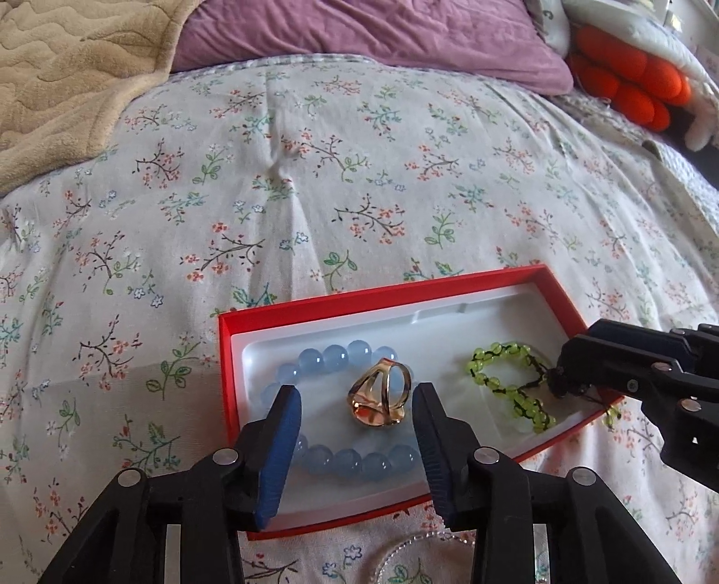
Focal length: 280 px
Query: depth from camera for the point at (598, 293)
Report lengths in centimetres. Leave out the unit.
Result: 23.4
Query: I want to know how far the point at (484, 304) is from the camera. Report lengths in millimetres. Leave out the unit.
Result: 171
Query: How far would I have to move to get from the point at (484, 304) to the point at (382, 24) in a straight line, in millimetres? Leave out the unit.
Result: 535
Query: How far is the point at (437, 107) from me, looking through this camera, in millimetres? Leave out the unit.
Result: 329
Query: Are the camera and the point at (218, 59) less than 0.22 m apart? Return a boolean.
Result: False
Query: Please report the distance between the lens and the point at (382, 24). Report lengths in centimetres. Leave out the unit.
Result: 41.3
